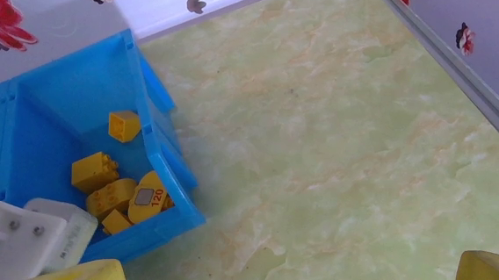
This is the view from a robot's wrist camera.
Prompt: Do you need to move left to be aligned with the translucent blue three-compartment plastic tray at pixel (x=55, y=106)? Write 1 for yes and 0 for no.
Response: 1

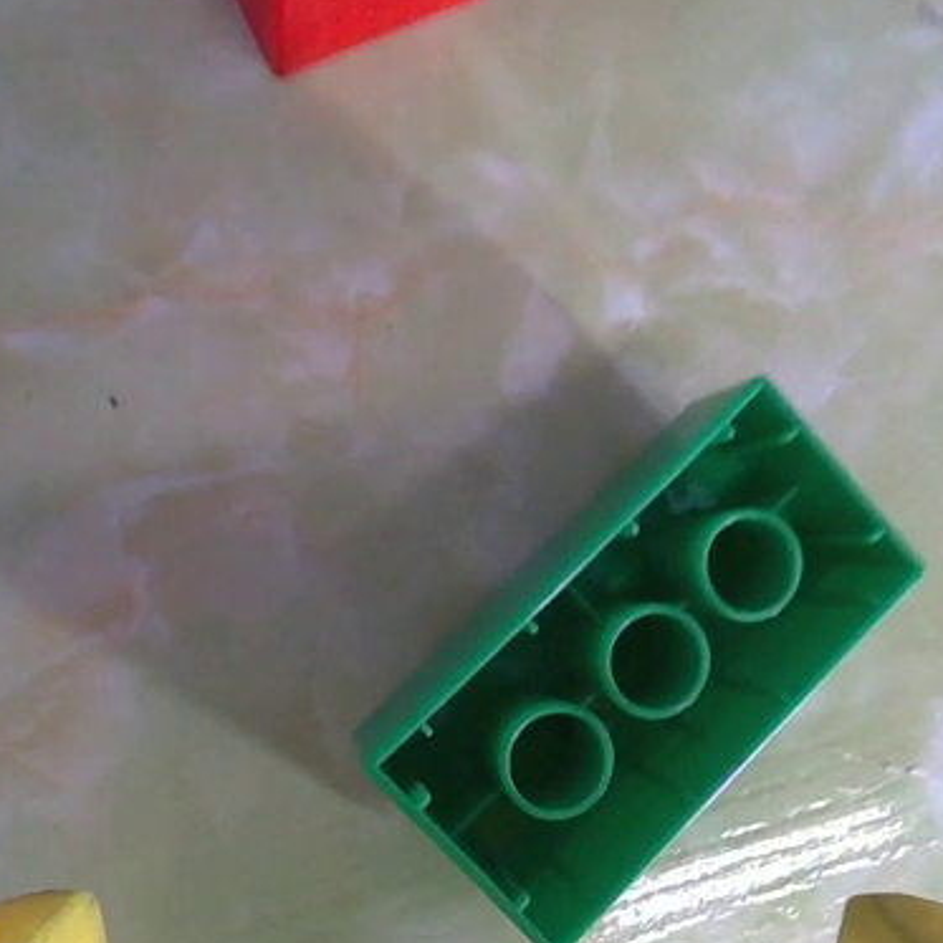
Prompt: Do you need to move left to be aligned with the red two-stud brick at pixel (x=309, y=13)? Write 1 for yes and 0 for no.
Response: 1

